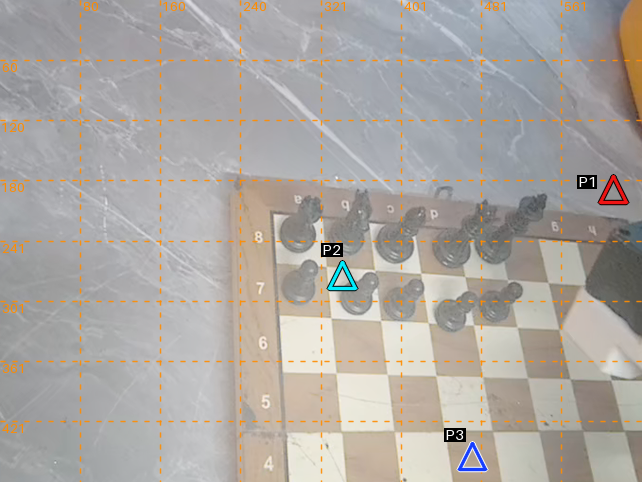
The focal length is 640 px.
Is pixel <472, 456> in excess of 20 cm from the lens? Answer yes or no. Yes.
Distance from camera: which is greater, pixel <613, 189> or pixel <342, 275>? pixel <613, 189>
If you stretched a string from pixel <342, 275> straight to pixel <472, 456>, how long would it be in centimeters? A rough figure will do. 10
